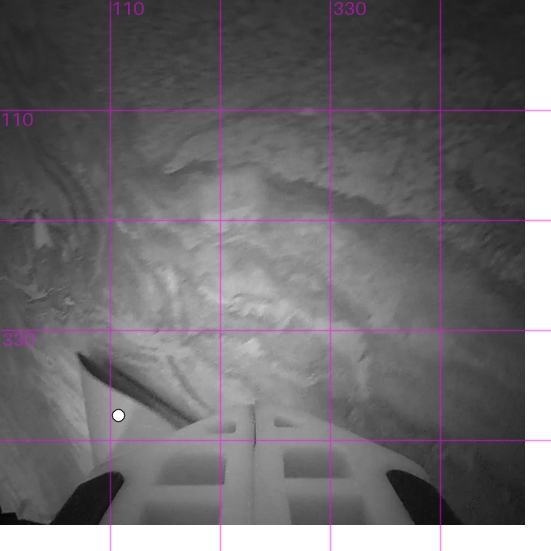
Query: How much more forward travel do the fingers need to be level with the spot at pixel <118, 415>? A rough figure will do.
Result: 0.05 m
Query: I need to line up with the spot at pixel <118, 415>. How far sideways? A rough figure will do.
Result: Left by 0.05 m
